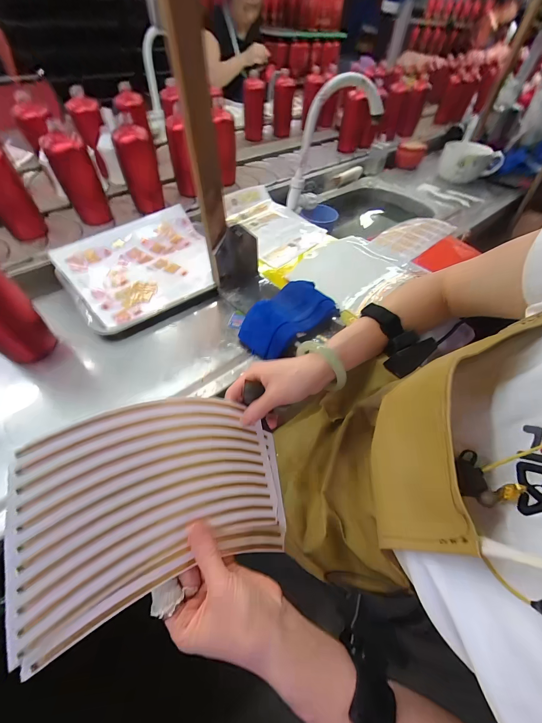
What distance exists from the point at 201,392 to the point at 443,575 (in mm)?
334

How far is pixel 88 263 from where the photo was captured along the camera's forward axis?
56.5 cm

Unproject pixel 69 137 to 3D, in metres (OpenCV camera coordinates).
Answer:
(-0.415, -0.461, 0.561)

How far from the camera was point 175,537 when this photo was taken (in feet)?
0.84

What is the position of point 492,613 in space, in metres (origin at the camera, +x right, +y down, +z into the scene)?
(0.124, 0.141, 0.152)

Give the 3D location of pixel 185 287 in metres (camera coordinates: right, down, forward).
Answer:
(-0.176, -0.152, 0.560)

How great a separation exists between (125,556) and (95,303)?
1.485ft

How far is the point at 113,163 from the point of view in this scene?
730 mm

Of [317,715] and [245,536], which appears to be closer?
[317,715]

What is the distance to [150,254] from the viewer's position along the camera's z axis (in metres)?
0.62

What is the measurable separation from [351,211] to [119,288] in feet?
2.51

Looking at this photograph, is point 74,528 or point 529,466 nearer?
point 529,466

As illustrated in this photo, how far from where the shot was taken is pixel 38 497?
20.6 centimetres

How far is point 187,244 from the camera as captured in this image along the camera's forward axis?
2.143 ft

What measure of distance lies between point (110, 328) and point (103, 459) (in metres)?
0.31

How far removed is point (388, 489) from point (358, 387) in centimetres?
32.6

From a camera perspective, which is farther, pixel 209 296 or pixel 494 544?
pixel 209 296

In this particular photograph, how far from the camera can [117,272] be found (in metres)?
0.57

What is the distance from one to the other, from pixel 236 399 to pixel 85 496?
0.599ft

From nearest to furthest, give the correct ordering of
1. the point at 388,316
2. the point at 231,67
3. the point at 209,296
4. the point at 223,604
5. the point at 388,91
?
the point at 223,604, the point at 388,316, the point at 209,296, the point at 388,91, the point at 231,67

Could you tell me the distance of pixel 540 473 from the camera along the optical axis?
162 mm

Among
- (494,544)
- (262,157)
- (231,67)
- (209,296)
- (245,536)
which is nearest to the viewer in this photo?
(494,544)

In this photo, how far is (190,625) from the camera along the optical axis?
235mm
